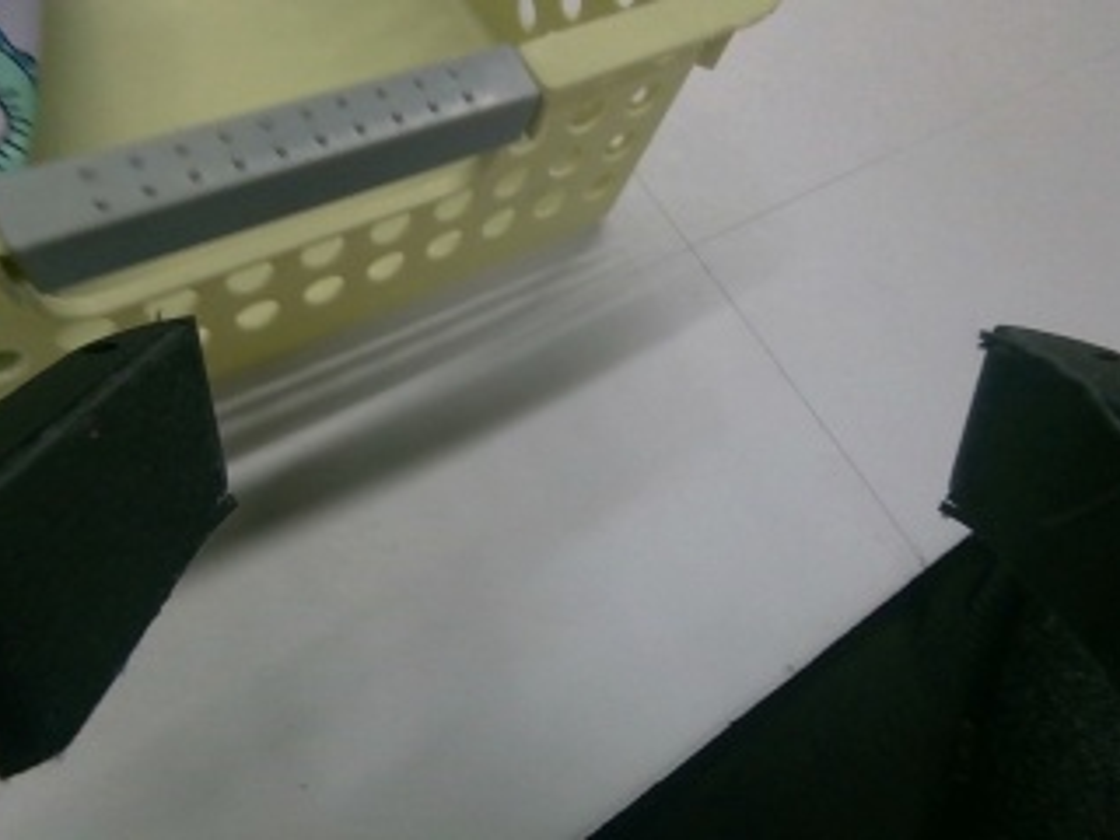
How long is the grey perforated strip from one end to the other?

7.6cm

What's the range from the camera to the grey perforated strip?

10.3cm

